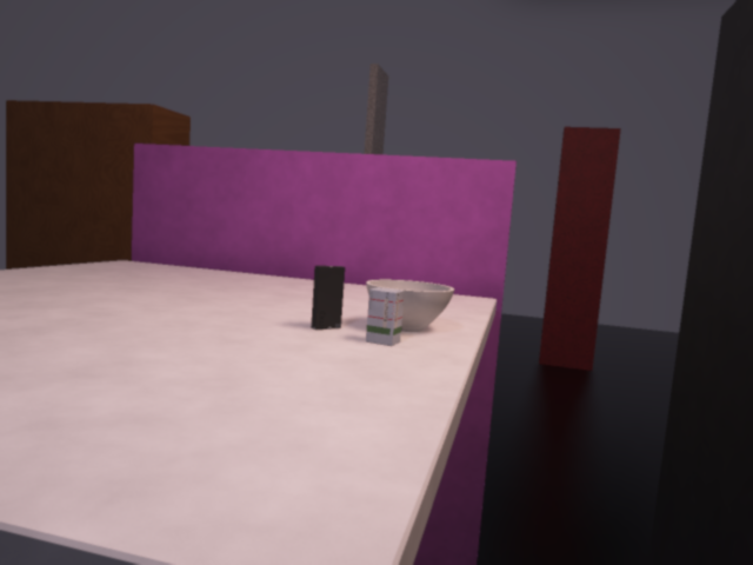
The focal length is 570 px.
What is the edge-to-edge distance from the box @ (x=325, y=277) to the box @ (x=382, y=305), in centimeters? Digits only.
6.0
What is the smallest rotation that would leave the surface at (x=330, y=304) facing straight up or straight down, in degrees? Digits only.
90
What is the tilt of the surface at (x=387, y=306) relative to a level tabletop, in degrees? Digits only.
90
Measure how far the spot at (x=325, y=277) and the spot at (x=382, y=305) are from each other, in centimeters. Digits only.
9.2
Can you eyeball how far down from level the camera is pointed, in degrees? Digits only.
6
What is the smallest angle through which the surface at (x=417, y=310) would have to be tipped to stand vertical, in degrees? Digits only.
31
